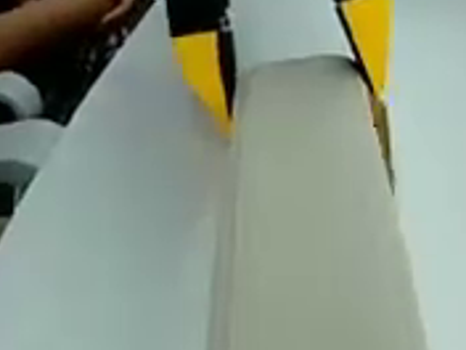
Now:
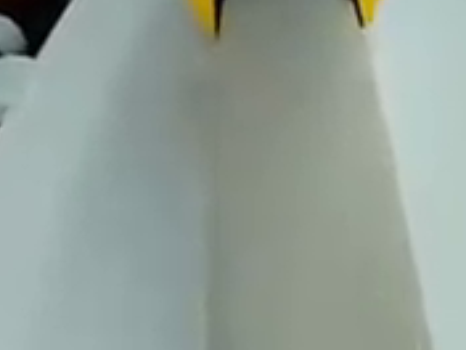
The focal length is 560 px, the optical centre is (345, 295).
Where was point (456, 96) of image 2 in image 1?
[458, 199]
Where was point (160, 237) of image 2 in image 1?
[177, 310]
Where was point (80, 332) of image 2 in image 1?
out of view
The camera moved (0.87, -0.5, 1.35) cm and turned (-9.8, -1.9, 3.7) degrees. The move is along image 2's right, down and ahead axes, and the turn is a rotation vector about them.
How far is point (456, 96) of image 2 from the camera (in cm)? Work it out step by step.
In image 1: (458, 199)
Lens distortion: too large to triangulate
Estimated depth ≈ 23.1 cm
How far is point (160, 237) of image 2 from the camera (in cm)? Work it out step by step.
In image 1: (177, 310)
Lens distortion: too large to triangulate
Estimated depth ≈ 18.8 cm
